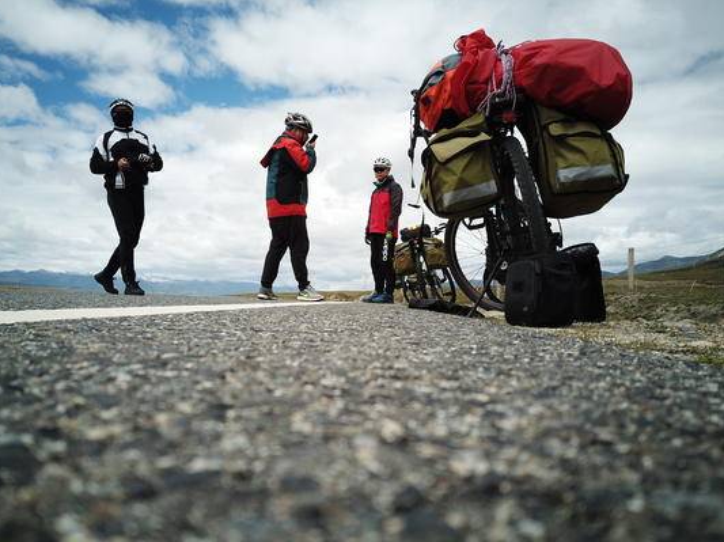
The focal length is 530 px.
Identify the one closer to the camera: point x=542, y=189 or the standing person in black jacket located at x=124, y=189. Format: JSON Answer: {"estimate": "point x=542, y=189"}
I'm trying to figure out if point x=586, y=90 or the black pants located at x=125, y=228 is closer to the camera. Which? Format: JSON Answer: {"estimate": "point x=586, y=90"}
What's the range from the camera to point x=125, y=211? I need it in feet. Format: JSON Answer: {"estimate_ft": 15.7}
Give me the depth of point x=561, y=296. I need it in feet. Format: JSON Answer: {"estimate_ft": 8.9}
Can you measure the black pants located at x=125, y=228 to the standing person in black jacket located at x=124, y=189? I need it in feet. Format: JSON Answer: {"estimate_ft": 1.2}
